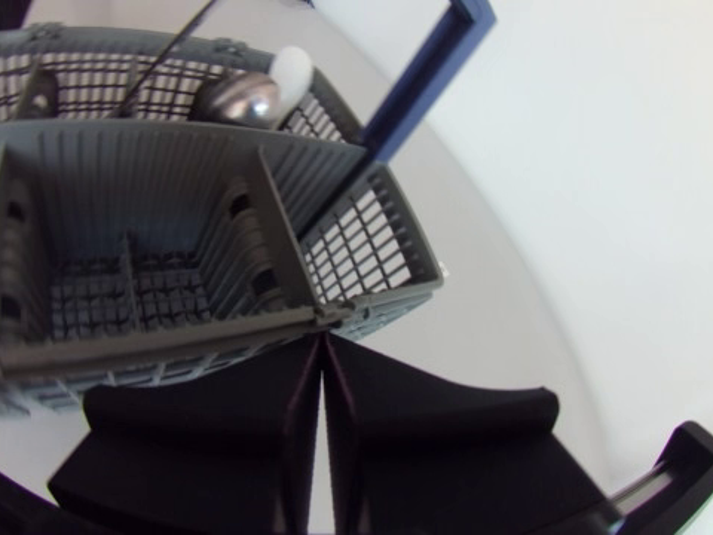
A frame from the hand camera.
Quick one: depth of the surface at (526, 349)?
41.0 centimetres
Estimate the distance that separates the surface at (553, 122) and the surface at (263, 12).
57.4 centimetres
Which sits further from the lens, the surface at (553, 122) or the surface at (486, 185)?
the surface at (486, 185)
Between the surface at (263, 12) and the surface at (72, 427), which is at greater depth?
the surface at (263, 12)
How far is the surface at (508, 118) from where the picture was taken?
51.6 centimetres
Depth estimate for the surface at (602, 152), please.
42.5 centimetres
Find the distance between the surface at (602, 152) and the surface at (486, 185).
23.1 centimetres
